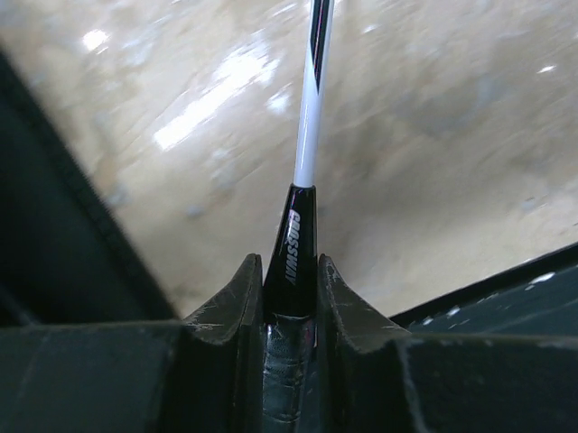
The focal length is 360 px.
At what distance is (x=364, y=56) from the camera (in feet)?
0.463

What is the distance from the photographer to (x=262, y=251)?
0.194 metres

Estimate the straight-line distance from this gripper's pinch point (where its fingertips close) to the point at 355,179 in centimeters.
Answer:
5.0

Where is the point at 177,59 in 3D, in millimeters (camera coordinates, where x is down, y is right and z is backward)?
(-73, -54, -159)

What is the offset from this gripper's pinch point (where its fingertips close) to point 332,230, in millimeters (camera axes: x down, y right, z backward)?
(-14, 20, -29)

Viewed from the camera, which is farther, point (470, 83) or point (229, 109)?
point (229, 109)

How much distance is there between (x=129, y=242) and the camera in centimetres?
21.4

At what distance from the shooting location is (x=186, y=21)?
151mm

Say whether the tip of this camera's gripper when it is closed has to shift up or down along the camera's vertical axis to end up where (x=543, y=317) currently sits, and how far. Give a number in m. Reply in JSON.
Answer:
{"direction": "down", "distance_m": 0.028}

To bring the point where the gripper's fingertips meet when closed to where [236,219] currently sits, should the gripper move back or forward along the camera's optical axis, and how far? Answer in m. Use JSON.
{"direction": "forward", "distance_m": 0.039}

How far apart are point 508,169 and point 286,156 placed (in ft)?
0.312

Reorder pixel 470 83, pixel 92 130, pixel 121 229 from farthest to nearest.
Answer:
pixel 121 229
pixel 92 130
pixel 470 83

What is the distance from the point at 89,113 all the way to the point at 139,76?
0.038 meters

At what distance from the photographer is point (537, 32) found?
0.125 m

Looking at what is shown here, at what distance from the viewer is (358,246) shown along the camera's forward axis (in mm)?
179

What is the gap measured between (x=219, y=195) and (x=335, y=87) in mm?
79

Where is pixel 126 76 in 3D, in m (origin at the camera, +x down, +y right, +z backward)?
(-0.070, -0.081, -0.169)

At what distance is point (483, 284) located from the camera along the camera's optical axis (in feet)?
0.557

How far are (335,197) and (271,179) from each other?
0.032 metres

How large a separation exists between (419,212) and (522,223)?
4.4 centimetres

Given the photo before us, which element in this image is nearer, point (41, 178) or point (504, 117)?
point (504, 117)

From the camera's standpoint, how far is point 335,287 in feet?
0.347

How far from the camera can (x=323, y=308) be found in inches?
3.50

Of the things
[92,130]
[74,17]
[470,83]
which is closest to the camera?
[470,83]

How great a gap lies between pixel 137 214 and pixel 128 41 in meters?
0.090

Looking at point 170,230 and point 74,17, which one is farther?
point 170,230

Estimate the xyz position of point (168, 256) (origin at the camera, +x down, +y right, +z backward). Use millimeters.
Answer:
(21, -76, -211)
